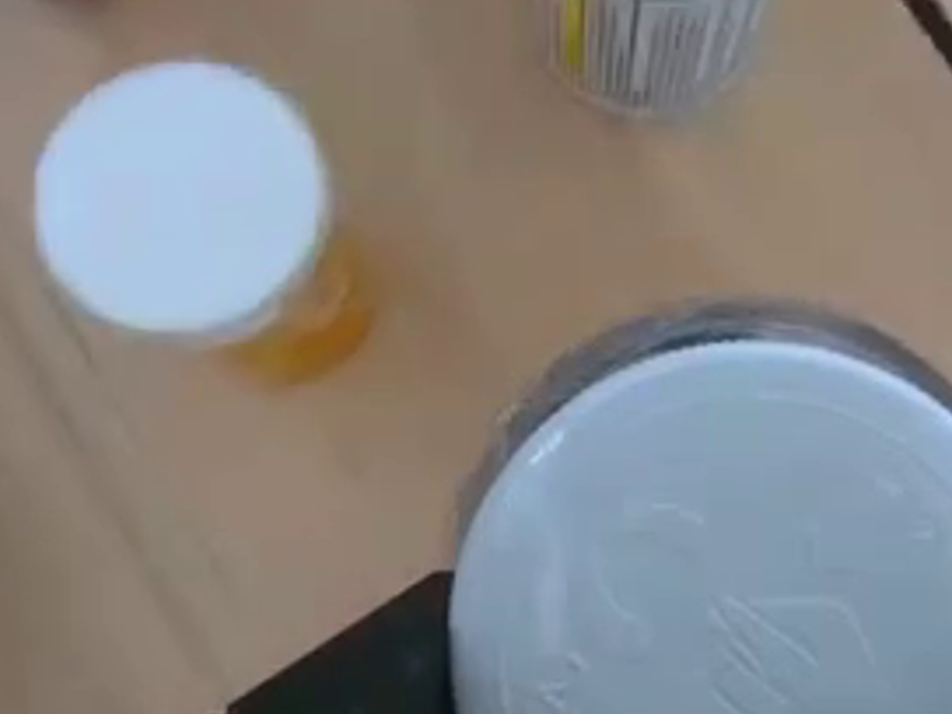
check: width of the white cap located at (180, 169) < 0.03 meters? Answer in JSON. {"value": false}
